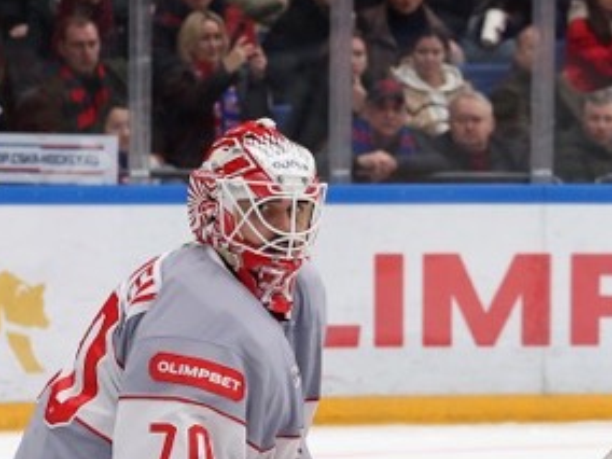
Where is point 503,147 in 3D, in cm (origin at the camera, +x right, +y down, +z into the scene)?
(61, -25, 1792)

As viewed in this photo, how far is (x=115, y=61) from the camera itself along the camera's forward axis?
17496 millimetres

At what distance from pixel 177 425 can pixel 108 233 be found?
10120mm

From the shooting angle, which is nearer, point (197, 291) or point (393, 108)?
point (197, 291)

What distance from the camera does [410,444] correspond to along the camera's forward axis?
16671 mm

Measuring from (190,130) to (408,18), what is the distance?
2.63 feet

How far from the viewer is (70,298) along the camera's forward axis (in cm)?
1716

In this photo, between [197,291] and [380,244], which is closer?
[197,291]

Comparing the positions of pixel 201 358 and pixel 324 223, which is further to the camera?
pixel 324 223

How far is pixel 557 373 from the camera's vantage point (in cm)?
1792

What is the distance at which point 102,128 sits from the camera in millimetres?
17417

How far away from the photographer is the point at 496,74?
59.1ft

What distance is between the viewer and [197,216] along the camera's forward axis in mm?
7435

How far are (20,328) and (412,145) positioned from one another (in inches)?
58.4

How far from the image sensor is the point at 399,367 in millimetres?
17676

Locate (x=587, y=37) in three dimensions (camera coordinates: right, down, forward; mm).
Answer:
(876, -598, 18051)

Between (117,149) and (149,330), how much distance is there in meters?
10.2

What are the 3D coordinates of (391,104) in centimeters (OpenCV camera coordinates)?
(26, -38, 1783)

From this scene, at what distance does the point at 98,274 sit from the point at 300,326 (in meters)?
9.22

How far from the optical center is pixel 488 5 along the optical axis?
59.0 ft

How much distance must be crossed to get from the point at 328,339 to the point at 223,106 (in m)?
0.84
